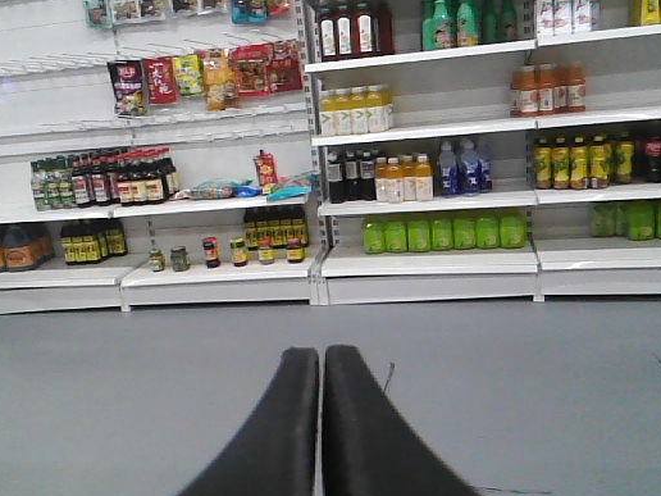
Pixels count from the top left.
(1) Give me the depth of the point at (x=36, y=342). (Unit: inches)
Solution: 101.6
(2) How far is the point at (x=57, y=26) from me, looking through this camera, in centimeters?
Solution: 286.4
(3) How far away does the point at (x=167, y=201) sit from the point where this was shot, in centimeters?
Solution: 280.2
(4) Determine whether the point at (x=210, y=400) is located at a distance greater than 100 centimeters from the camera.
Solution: Yes.
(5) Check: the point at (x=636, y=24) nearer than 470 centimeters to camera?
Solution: Yes.
